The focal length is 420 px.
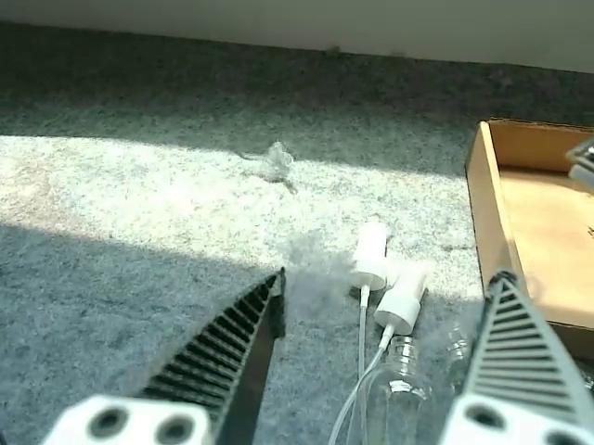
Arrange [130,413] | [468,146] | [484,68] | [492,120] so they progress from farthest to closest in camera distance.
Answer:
[484,68]
[468,146]
[492,120]
[130,413]

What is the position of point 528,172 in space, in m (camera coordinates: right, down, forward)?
(0.176, -0.038, 0.318)

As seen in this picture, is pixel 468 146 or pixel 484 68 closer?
pixel 468 146

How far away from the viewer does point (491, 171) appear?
26.7 cm

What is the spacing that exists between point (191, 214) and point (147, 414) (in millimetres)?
230

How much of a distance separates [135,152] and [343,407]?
24.3 centimetres

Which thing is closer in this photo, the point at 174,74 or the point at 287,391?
the point at 287,391

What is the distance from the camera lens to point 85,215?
29.6 centimetres

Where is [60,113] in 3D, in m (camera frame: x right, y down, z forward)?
(-0.201, -0.093, 0.358)

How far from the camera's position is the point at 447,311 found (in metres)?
0.255

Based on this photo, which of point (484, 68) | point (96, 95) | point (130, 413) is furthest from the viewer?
point (484, 68)

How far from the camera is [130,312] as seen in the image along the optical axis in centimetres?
25.3

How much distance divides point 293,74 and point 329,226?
175 millimetres

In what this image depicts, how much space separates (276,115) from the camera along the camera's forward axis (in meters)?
0.359

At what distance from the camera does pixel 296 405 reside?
8.79 inches

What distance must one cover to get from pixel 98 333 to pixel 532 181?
0.315 meters

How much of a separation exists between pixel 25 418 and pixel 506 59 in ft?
1.526

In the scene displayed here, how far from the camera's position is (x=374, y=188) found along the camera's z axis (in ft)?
1.024

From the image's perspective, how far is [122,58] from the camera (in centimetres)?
40.4

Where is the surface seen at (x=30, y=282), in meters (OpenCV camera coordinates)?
(-0.168, 0.038, 0.265)

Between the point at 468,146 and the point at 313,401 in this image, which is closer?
the point at 313,401

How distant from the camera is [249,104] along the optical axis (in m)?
0.367

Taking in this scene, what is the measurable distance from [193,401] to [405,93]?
35.2cm
